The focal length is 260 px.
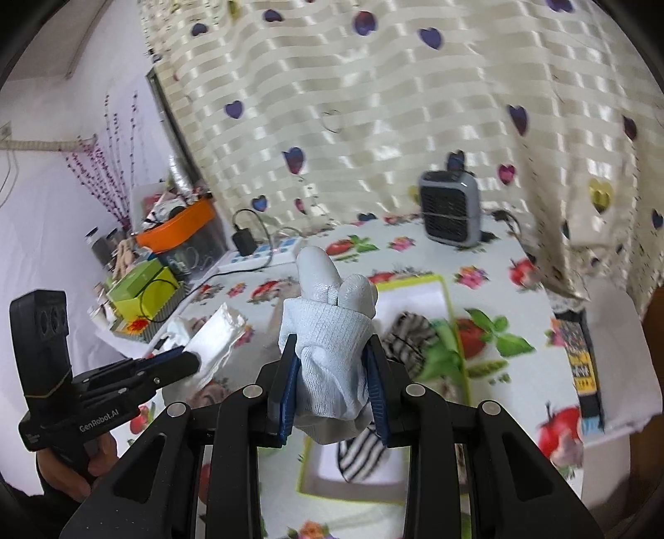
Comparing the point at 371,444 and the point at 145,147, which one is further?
the point at 145,147

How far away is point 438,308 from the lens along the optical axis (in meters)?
0.326

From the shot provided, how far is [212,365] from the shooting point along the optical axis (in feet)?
0.585

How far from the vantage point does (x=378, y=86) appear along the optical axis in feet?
1.344

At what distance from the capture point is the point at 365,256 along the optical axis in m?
0.506

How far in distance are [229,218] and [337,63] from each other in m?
0.544

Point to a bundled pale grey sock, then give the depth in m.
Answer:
[332,328], 0.096 m

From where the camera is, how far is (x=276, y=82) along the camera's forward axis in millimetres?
419

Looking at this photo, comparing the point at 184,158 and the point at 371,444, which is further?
the point at 184,158

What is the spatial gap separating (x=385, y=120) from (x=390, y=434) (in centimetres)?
54.5

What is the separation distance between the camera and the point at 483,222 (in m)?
0.457

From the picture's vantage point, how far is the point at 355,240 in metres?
0.572

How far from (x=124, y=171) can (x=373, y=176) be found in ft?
3.085

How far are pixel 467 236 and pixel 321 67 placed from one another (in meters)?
0.451

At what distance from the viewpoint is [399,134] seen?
0.460 meters

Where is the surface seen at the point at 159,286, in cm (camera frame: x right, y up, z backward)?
(-49.8, -2.3, -62.4)

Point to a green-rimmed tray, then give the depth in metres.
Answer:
(427, 297), 0.349 metres

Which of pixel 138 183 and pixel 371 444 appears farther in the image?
pixel 138 183

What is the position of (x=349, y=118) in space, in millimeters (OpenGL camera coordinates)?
(39, 334, -459)
